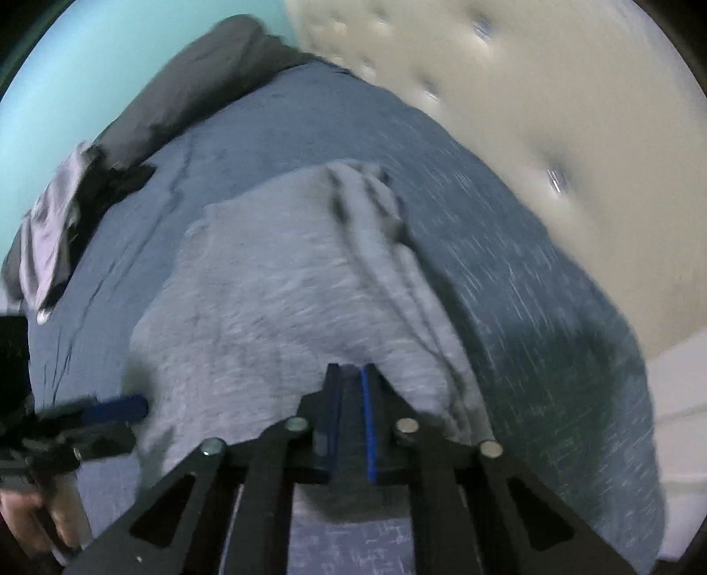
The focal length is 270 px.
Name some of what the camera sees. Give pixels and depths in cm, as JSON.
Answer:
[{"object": "bed cover", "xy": [530, 274], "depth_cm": 13.6}]

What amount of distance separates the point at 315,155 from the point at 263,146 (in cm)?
13.2

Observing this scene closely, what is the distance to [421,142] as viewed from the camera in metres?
0.222

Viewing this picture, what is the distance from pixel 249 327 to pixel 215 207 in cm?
14.9

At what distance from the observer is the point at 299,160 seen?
28.1 centimetres

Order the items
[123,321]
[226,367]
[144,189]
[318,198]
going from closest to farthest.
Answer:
[226,367] < [318,198] < [123,321] < [144,189]

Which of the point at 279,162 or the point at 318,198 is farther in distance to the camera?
the point at 279,162

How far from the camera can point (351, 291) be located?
135 millimetres

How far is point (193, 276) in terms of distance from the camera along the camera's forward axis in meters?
0.178

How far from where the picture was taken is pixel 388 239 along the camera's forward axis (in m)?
0.164

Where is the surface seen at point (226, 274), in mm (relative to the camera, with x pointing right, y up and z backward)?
(-85, 20, -169)

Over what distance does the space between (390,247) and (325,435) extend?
4.56 inches

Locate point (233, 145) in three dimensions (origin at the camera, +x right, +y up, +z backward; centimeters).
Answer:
(-21.0, 27.9, -38.5)

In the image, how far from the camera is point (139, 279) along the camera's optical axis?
292 millimetres

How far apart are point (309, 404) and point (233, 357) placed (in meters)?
0.067

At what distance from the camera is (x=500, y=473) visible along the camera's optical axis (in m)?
0.052

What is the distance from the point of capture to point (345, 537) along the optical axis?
99 mm

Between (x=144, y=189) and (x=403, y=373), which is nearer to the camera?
(x=403, y=373)
